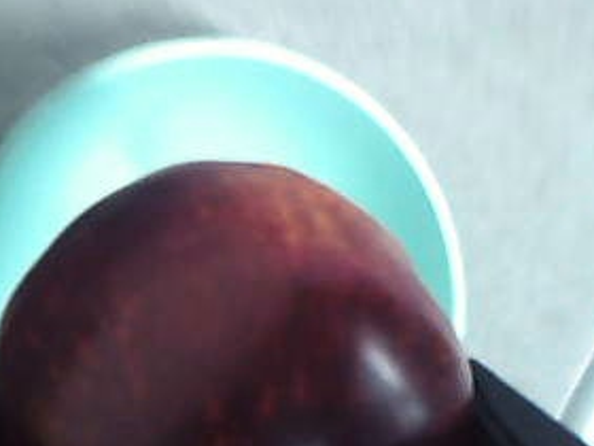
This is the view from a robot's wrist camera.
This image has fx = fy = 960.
What distance is the spot at column 90, row 181 from the camera at, in centimeters?
approximately 25 centimetres
How far away does the plum at column 230, row 417 sit from the point where this was shot, in centimeters?
approximately 10 centimetres
Could you check if the spot at column 495, row 287 is closer to the camera than 80 centimetres? (Y/N)
Y
How much farther from the viewer is the spot at column 5, row 124 than the spot at column 385, row 415, in centimeters?
approximately 17 centimetres
From the camera's point of view, how much farther is the spot at column 535, row 175 than the spot at column 249, row 421, in centimeters?
approximately 22 centimetres
camera to the spot at column 342, row 281 distance pls
Give it in centimeters.
approximately 10 centimetres
